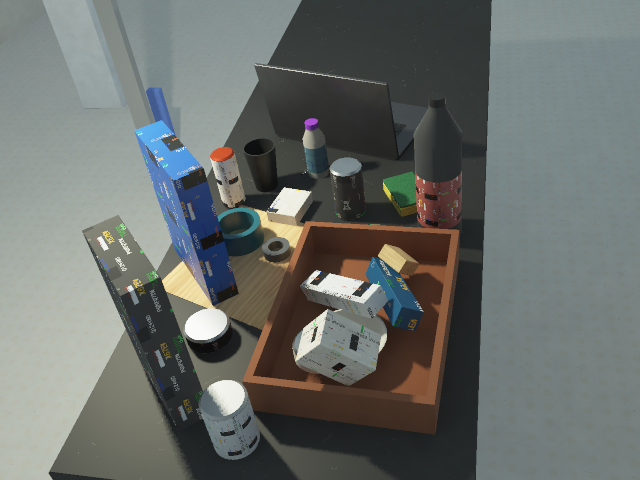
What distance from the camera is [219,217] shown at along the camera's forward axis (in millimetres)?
1474

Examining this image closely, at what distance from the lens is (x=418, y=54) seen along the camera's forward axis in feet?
6.70

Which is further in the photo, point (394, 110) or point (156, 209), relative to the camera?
point (156, 209)

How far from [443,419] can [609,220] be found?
196.4 centimetres

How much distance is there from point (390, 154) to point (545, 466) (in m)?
1.04

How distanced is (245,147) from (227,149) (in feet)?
0.22

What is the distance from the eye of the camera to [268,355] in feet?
3.84

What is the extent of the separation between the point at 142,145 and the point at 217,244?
231 millimetres

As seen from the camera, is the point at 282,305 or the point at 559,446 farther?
the point at 559,446

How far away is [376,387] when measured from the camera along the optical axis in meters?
1.14

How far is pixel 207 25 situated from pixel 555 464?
3.79 m

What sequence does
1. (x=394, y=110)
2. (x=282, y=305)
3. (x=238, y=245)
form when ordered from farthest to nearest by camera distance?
(x=394, y=110) → (x=238, y=245) → (x=282, y=305)

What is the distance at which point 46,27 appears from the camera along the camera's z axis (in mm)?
5144

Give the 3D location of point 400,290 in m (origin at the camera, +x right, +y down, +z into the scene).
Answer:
(0.139, 0.087, 1.205)

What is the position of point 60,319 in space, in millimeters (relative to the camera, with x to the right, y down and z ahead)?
(-1013, 310, 2722)

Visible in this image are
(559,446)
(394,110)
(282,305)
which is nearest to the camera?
(282,305)

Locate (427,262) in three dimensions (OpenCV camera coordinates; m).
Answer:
(0.209, 0.044, 1.355)

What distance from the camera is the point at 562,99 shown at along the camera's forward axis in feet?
11.46

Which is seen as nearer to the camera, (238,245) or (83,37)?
(238,245)

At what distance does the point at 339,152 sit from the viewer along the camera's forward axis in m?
1.70

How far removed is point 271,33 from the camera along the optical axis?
4.56 m

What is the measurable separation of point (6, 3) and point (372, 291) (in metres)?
4.83

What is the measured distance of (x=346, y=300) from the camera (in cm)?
119.5
